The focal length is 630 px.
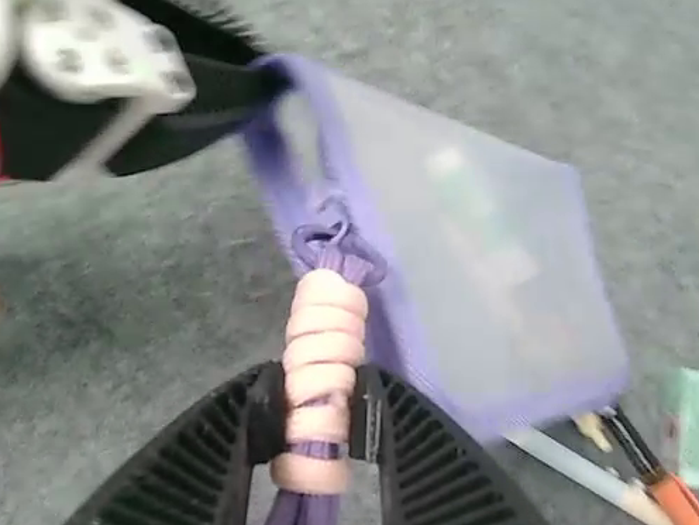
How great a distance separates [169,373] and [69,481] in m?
0.061

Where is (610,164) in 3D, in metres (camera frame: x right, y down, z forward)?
(0.152, -0.057, 0.369)

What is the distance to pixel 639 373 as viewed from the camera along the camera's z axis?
33.5cm

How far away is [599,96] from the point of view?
38.2 centimetres

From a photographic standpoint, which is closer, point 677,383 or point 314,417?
point 314,417

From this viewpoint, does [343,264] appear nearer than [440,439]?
No

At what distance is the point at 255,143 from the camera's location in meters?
0.213

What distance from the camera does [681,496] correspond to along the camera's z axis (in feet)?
0.984

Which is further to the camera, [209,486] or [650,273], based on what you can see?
[650,273]

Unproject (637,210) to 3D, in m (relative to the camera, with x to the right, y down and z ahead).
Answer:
(0.165, -0.029, 0.363)

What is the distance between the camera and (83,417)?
28.4cm

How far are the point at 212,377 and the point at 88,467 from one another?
0.210 ft

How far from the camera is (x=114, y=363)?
0.961 feet

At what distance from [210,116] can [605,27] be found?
0.318m

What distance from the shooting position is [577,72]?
384 millimetres

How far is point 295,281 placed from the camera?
12.50 inches

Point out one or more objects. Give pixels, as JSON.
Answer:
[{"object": "pink pull cord", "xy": [320, 335]}]

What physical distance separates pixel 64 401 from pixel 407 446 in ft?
0.741
